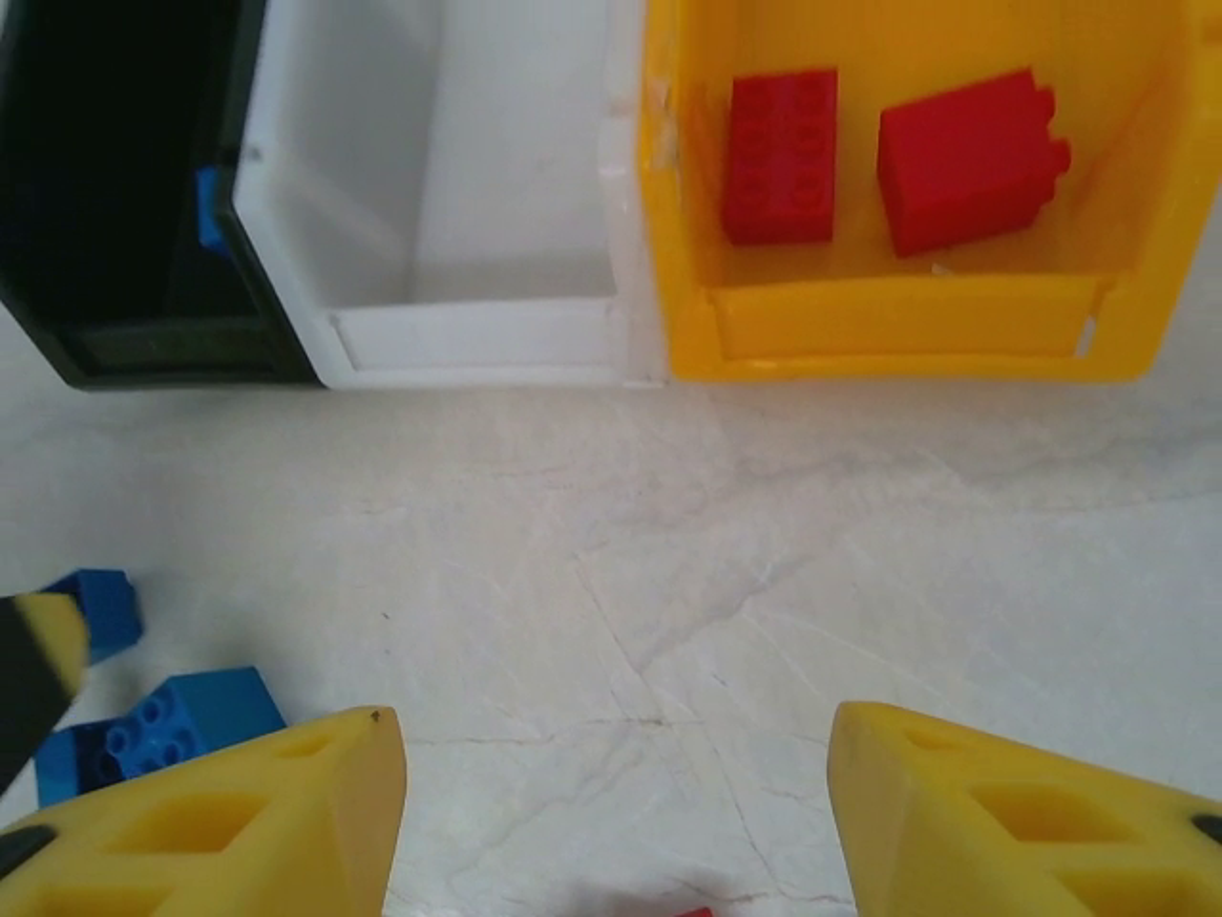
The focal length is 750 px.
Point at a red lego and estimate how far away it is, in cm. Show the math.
Position in the image: (969, 157)
Edges: (954, 90), (991, 234)
Span in the image = sqrt((991 - 954)^2 + (234 - 90)^2) = 149 px
Physical span: about 4.1 cm
Depth = focal length * physical span / span in the image = 750 * 4.1 / 149 = 20.6 cm
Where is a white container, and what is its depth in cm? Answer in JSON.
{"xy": [440, 191], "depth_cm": 28.7}
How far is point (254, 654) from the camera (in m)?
0.280
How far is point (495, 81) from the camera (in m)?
0.289
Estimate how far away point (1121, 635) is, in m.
0.198
